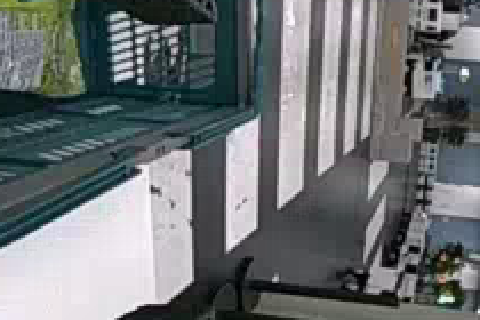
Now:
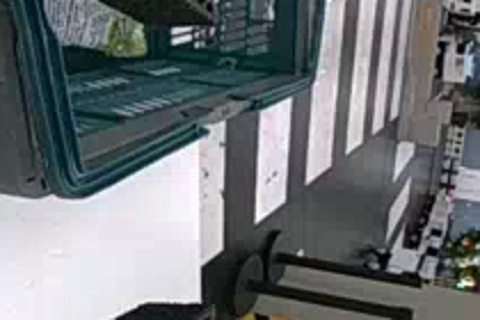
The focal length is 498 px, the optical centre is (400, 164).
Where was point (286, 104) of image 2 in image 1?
[253, 129]
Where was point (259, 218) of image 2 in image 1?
[230, 245]
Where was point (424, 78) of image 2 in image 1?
[393, 96]
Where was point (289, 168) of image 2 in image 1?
[259, 193]
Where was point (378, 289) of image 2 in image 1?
[355, 311]
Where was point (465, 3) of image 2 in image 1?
[430, 21]
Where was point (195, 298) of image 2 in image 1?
out of view
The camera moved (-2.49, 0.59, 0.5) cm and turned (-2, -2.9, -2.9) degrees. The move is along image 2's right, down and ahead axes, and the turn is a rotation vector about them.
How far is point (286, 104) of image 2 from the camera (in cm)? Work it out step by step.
Match in image 1: (253, 129)
Lens distortion: small
With the camera's turn undone = (253, 129) rotated by (2, 2.9, 2.9) degrees = (282, 105)
Parallax in x = 282 - 286 = -4 px, too small to triangulate
Depth ≈ 275.2 cm
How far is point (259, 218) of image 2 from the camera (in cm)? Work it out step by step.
Match in image 1: (230, 245)
Lens distortion: small
With the camera's turn undone = (230, 245) rotated by (2, 2.9, 2.9) degrees = (255, 218)
Parallax in x = 255 - 259 = -4 px, too small to triangulate
Depth ≈ 265.3 cm
